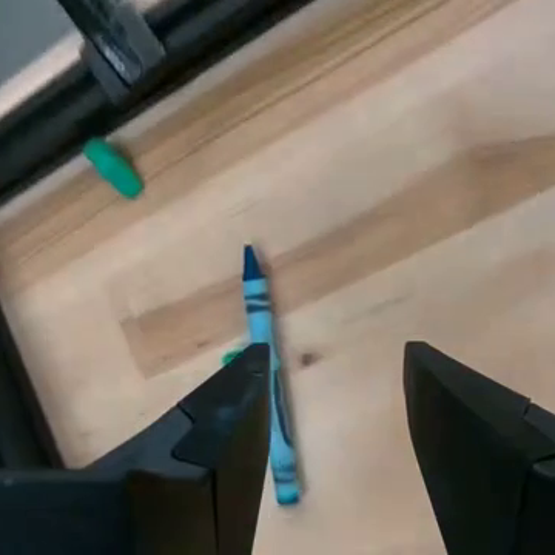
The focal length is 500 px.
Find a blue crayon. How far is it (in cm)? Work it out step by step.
Pixel: (253, 279)
Endpoints: (248, 245), (290, 502)
Apparent span = sqrt((290 - 248)**2 + (502 - 245)**2) = 260 px
Physical span ~ 9.3 cm
Depth = focal length * physical span / apparent span = 500 * 9.3 / 260 = 17.9 cm
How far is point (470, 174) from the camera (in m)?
0.161
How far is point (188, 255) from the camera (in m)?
0.187
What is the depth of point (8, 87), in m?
0.186
